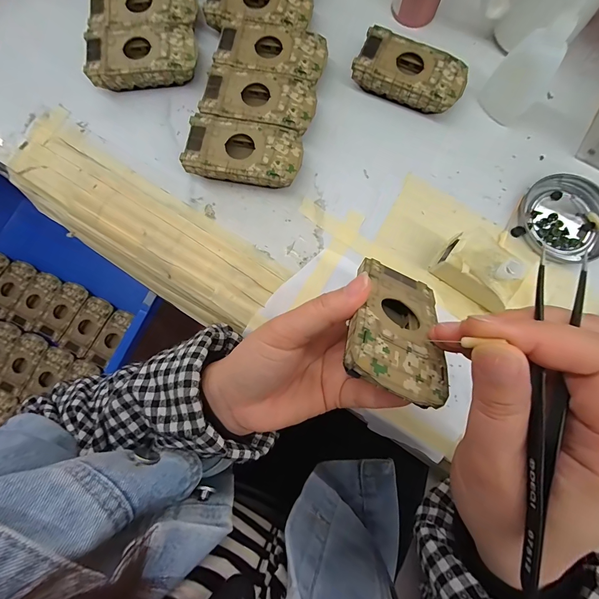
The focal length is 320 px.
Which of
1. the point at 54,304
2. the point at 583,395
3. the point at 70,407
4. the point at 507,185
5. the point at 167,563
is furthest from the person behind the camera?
the point at 54,304

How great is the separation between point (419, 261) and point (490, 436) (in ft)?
0.575

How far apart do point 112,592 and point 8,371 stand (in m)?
0.563

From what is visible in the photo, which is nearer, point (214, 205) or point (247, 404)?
point (247, 404)

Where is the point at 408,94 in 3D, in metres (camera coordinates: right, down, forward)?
(0.097, -0.183, 0.285)

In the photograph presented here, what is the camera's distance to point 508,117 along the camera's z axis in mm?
293

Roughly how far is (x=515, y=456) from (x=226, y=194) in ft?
0.887

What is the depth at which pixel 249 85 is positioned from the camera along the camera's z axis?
0.925 feet

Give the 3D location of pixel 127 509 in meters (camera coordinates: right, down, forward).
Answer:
(-0.089, 0.109, 0.165)

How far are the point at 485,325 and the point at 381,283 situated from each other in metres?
0.078

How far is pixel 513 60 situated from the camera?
26.2 centimetres

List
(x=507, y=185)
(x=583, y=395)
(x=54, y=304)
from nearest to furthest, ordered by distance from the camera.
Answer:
(x=583, y=395) < (x=507, y=185) < (x=54, y=304)

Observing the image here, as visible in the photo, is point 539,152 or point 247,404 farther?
point 539,152

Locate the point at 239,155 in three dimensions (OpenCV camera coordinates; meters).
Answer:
(-0.051, -0.121, 0.268)

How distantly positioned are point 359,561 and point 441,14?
502 millimetres

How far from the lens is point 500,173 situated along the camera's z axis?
291 mm

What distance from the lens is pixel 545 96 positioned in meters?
0.306

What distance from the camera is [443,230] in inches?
11.06

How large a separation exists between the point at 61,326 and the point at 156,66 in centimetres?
45.1

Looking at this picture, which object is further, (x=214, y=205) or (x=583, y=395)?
(x=214, y=205)

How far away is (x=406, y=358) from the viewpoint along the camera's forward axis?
0.152 meters

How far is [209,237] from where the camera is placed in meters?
0.275

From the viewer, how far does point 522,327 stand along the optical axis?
0.385ft
